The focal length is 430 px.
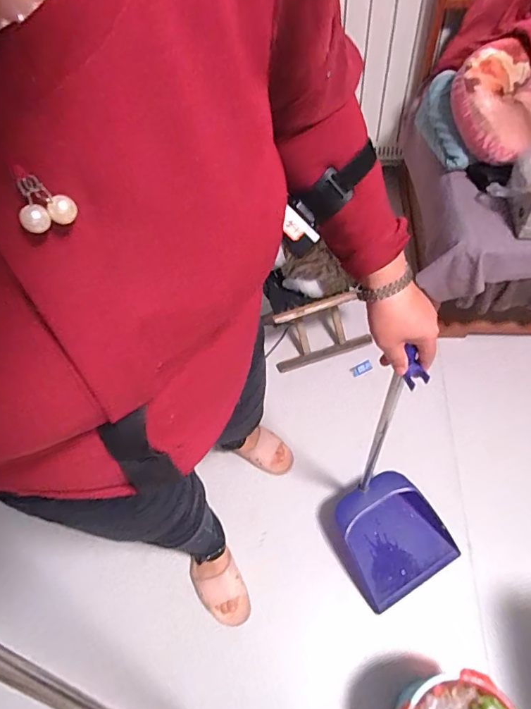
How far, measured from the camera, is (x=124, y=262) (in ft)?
0.65

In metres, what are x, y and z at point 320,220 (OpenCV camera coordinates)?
(0.056, -0.135, 0.443)

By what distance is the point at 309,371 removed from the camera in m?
1.43

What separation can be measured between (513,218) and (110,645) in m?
1.45

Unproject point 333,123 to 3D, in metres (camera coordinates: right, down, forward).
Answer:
(0.062, -0.208, 0.401)

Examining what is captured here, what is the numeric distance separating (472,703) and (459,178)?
1224mm

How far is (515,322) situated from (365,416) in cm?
59.3

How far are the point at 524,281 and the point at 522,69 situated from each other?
0.55 metres

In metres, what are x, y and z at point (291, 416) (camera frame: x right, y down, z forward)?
(0.083, 0.196, 1.358)

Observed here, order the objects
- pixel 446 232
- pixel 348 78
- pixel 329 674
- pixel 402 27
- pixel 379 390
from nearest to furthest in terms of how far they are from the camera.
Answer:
1. pixel 348 78
2. pixel 329 674
3. pixel 446 232
4. pixel 379 390
5. pixel 402 27

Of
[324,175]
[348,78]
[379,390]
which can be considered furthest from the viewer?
[379,390]

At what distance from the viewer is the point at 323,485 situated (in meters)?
1.23

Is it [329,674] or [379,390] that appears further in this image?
[379,390]

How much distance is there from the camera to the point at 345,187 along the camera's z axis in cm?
42.0

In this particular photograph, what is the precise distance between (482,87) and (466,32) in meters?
0.37

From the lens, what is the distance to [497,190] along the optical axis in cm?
110.3

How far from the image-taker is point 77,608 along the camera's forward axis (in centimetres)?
108.6

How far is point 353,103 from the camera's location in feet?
1.32

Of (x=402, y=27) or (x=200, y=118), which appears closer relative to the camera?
(x=200, y=118)

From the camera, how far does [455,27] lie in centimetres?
140.4

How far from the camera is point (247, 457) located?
123.1 centimetres

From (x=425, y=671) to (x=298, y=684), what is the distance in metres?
0.30

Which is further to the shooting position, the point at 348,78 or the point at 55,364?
the point at 348,78
